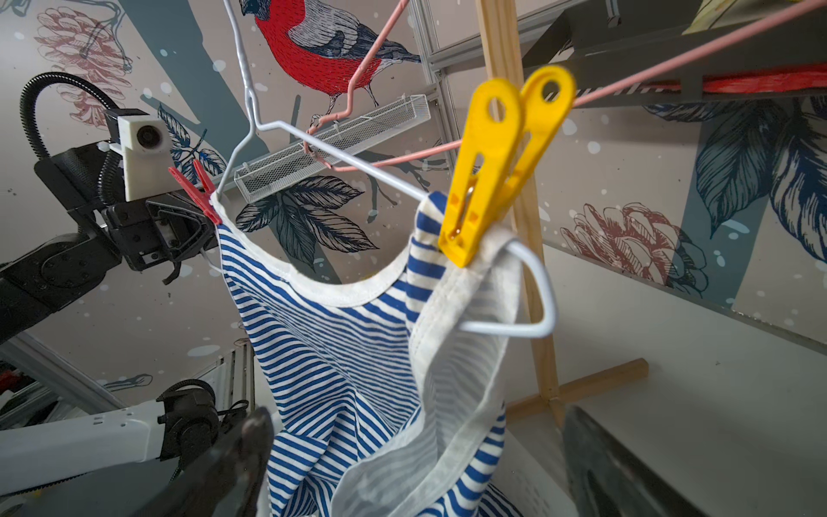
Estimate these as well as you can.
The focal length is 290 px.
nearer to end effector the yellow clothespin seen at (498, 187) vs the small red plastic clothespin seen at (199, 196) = The yellow clothespin
